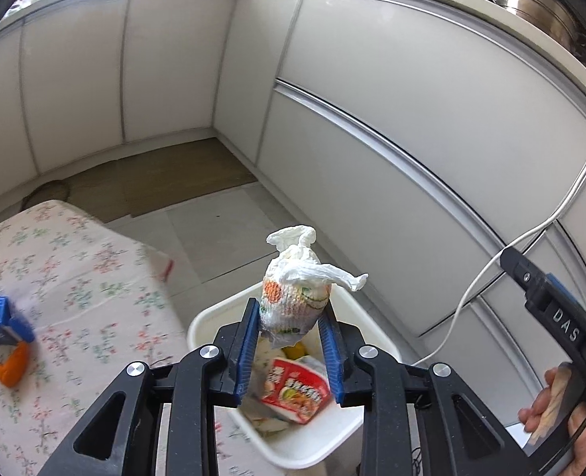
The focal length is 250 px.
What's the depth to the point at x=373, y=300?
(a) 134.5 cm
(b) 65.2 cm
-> b
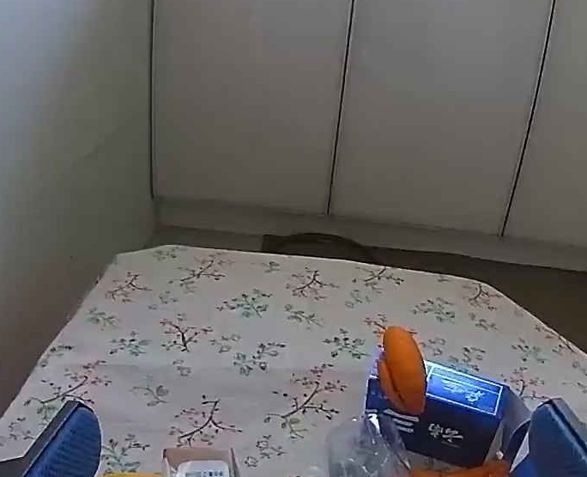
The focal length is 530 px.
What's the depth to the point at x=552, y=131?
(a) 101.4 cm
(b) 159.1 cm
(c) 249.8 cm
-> a
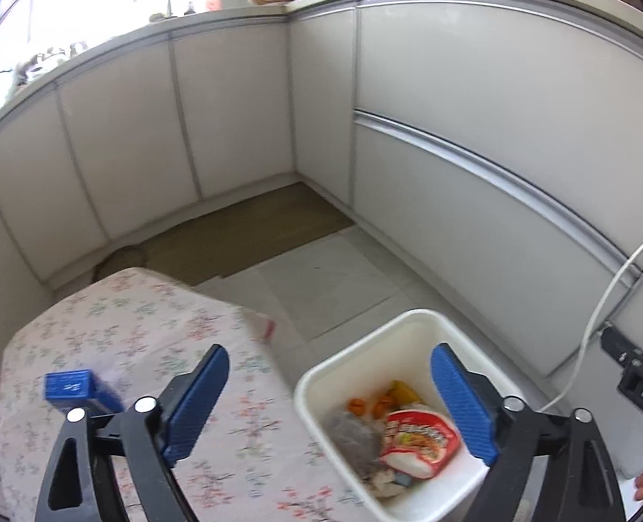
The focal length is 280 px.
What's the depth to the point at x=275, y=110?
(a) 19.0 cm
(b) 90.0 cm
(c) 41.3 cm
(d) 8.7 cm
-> b
